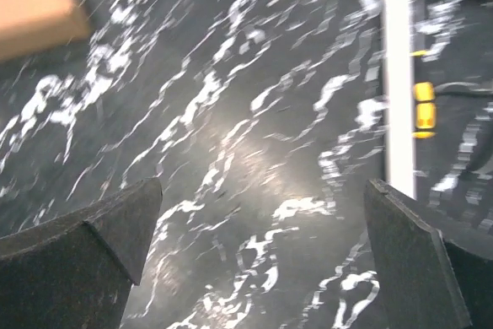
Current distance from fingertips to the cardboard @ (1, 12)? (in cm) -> Roughly 35.0 cm.
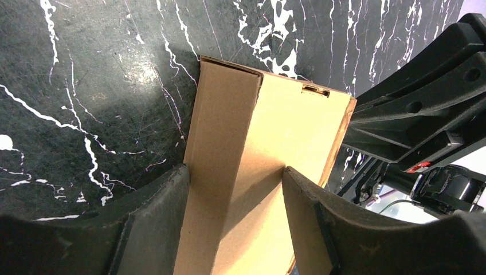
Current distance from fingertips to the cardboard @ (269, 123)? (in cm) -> Roughly 4.4 cm.
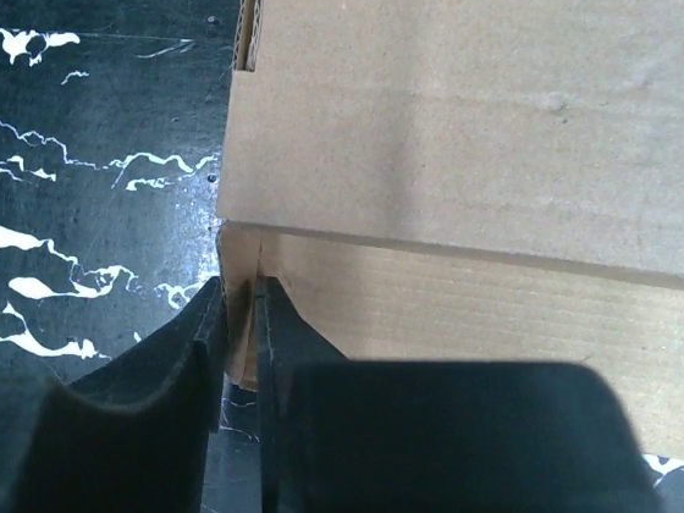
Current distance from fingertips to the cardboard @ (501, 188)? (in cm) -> Roughly 7.6 cm.
